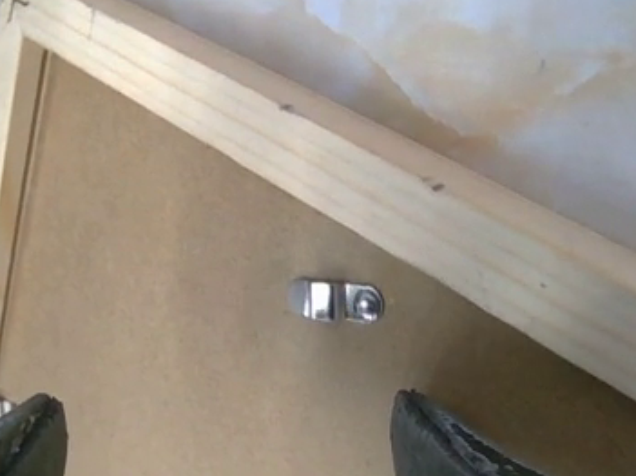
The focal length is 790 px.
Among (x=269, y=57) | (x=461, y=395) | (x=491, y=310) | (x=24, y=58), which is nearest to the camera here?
(x=491, y=310)

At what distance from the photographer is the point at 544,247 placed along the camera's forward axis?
12.5cm

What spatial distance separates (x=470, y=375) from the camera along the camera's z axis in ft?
0.490

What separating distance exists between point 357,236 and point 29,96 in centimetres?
10.7

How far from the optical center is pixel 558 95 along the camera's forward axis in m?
0.141

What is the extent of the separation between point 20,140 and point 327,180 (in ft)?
0.356

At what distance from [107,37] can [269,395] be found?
0.091m

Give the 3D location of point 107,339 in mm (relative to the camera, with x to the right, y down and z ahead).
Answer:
(-59, 28, 212)

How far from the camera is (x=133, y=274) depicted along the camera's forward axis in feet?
0.668

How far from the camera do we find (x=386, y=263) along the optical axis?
156 millimetres

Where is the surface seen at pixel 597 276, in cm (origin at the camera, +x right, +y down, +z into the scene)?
(4.1, 0.6, 12.1)

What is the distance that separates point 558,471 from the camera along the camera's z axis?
0.462 feet

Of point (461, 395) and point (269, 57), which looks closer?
point (461, 395)

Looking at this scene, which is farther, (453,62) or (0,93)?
(0,93)

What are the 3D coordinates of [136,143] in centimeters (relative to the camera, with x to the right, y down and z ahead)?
(-4.6, -2.4, 19.8)

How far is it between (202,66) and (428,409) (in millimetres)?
83

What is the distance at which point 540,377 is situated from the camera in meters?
0.140

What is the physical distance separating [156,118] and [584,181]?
0.334ft

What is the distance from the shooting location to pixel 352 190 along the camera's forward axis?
14.4 centimetres

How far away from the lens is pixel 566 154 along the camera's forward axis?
14.1 centimetres

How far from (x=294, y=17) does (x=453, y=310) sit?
7.2 cm

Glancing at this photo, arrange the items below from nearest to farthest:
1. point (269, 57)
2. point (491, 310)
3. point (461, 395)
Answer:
point (491, 310) → point (461, 395) → point (269, 57)

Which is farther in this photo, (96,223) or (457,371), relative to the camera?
(96,223)
